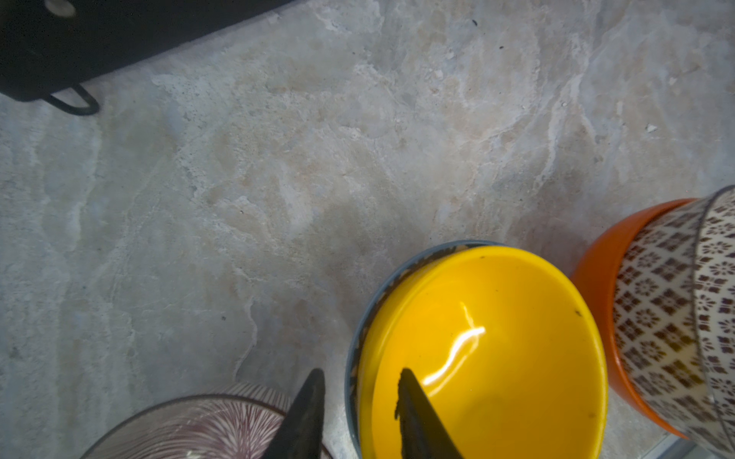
Input: If this photo were printed on thin paper and viewed from the back against a light, which side would the yellow bowl @ column 486, row 321 be on, right or left?
Output: left
Input: If this photo were cropped to just its right half, would most of the yellow bowl @ column 486, row 321 survive the crop?
Output: yes
